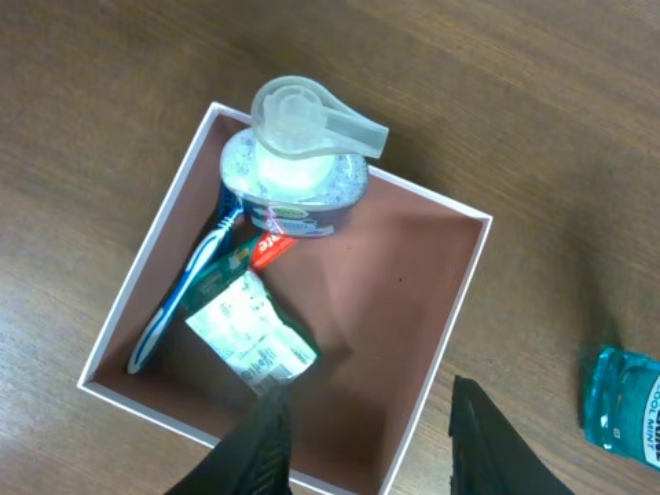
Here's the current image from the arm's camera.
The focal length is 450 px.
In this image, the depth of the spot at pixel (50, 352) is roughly 361 millimetres.
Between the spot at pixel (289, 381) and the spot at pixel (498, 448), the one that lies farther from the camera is the spot at pixel (289, 381).
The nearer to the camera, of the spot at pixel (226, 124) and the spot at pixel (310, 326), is the spot at pixel (226, 124).
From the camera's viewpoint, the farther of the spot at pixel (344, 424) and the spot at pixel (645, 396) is the spot at pixel (344, 424).
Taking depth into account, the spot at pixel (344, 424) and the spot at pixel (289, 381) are 60 millimetres apart.
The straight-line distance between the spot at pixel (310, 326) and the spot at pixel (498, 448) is 297 millimetres.
